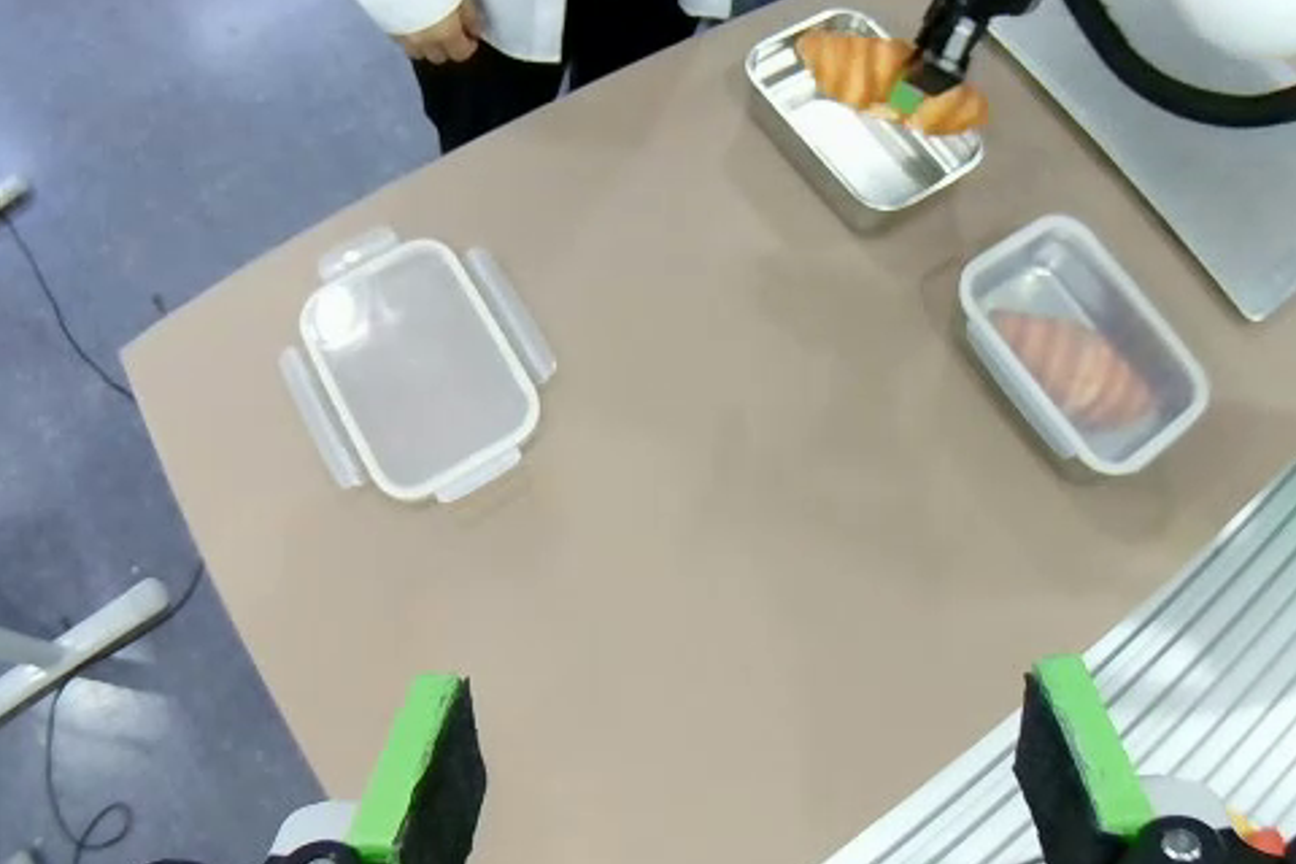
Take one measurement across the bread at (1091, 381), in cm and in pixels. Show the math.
True size ≈ 12.0 cm
Opposite edges: (1023, 313), (1132, 422)
Apparent size = √((1132 − 1023)² + (422 − 313)²) = 154 px
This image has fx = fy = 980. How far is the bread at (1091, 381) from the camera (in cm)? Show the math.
Depth = focal length × true size ÷ apparent size = 980 × 12.0 ÷ 154 = 76.4 cm
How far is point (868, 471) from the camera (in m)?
0.694
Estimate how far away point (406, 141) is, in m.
1.773
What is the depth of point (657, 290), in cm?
72.5
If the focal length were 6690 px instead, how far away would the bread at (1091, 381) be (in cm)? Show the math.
Depth = focal length × true size ÷ apparent size = 6690 × 12.0 ÷ 154 = 521.3 cm
